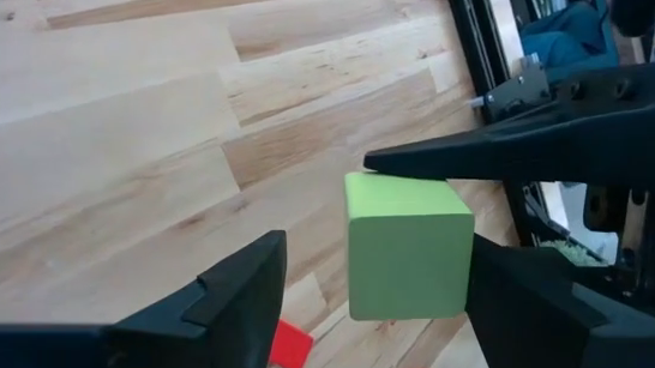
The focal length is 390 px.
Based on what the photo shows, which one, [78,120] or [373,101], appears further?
[373,101]

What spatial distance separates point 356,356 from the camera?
13.57 inches

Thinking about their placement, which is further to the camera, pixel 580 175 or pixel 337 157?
pixel 337 157

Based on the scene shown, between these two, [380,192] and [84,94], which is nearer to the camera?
[380,192]

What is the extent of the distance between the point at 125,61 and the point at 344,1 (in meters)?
0.21

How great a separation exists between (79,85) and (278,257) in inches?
8.23

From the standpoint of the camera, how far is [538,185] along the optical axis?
52.0 cm

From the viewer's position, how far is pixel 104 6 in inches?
9.60

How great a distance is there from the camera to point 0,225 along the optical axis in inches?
8.20

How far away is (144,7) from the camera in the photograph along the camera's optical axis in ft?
0.85

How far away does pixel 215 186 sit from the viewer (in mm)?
279

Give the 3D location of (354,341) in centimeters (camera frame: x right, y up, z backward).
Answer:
(2.4, -14.0, -34.4)

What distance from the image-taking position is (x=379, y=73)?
38.4 cm

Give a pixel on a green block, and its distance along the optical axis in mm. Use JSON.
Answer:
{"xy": [408, 248], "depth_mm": 95}

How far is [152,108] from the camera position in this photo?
10.11 inches

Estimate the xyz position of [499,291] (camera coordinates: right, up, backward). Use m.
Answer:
(0.037, -0.023, -0.082)

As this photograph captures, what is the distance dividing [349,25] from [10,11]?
0.25 meters

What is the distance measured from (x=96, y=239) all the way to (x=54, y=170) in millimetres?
45
